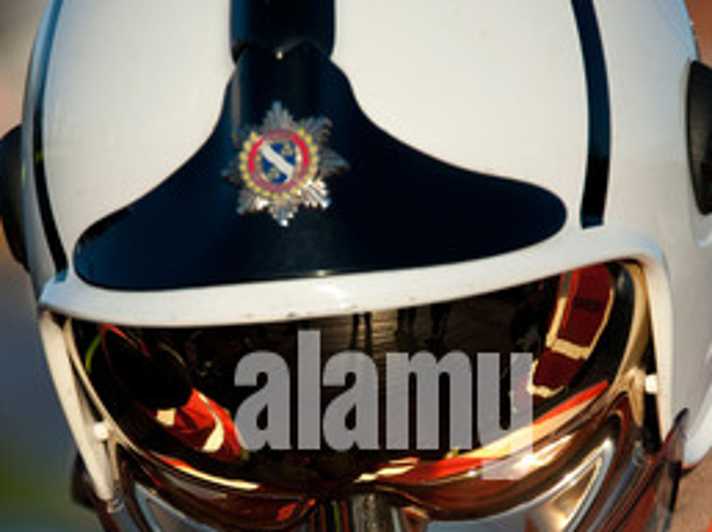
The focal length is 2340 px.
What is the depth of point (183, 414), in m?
0.979
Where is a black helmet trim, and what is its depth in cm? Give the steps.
Position in the image: (327, 219)
Edges: (78, 241), (547, 191)
Size in the image = sqrt((547 - 78)^2 + (241 - 191)^2) = 472 px
Actual size ≈ 18.4 cm
Distance from the camera = focal length * actual size / size in the image = 2340 * 18.4 / 472 = 91.2 cm
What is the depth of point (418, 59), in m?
0.926
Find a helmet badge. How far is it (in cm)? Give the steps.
Position in the image: (285, 166)
Edges: (241, 213), (327, 119)
Size in the image = sqrt((327 - 241)^2 + (213 - 119)^2) = 127 px
Actual size ≈ 5.0 cm
Distance from the camera = focal length * actual size / size in the image = 2340 * 5.0 / 127 = 92.1 cm
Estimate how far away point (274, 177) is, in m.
0.910
